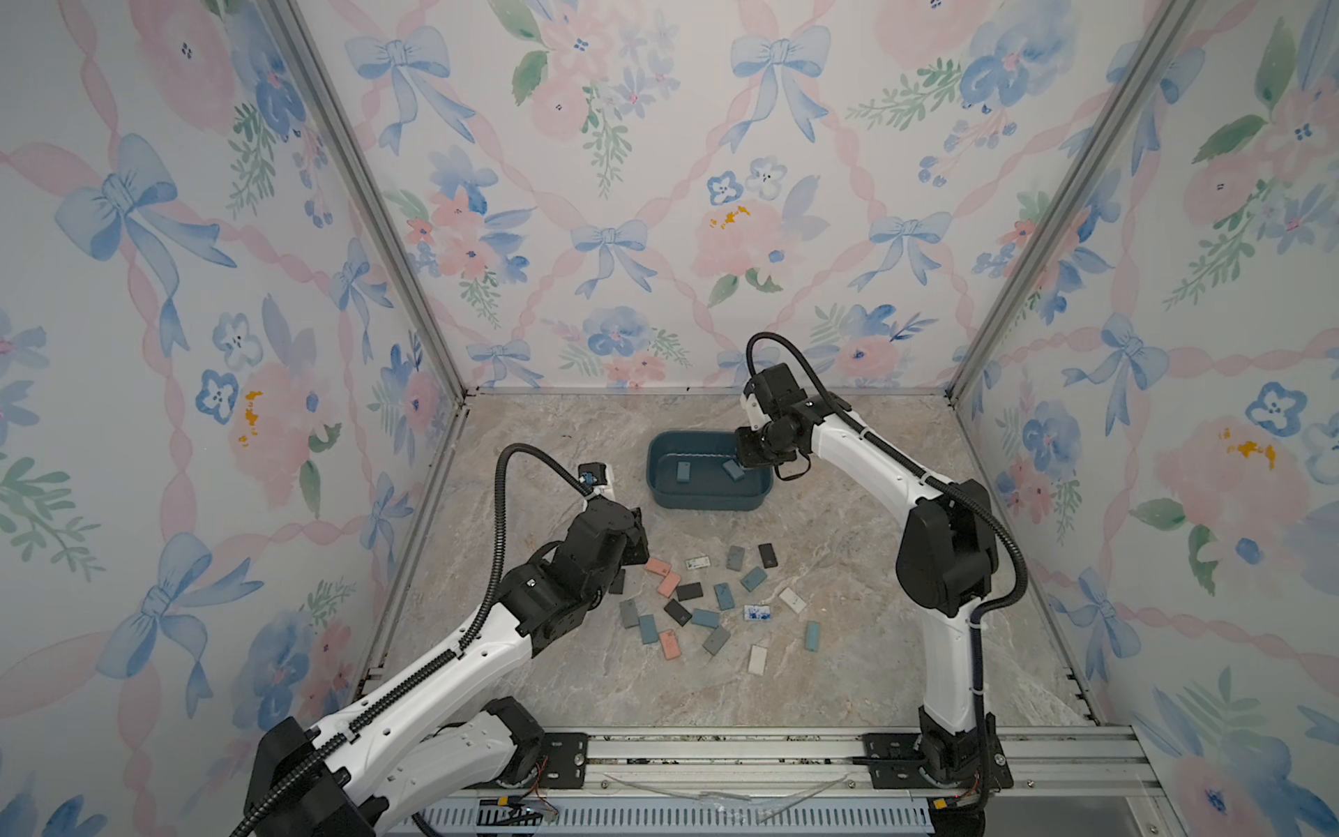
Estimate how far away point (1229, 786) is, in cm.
65.7
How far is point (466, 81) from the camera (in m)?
0.784
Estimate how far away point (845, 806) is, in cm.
72.3
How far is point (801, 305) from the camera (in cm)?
109.0
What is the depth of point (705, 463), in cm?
108.4
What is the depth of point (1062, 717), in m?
0.796
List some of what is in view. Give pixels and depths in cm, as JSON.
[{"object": "black eraser", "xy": [766, 552], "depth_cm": 96.5}, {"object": "pink eraser", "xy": [668, 586], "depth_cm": 92.1}, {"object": "white eraser bottom", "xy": [757, 661], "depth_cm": 84.4}, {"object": "grey eraser", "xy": [735, 562], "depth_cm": 95.0}, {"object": "teal plastic storage box", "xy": [687, 470], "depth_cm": 107.4}, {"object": "black eraser", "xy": [675, 609], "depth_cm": 89.9}]
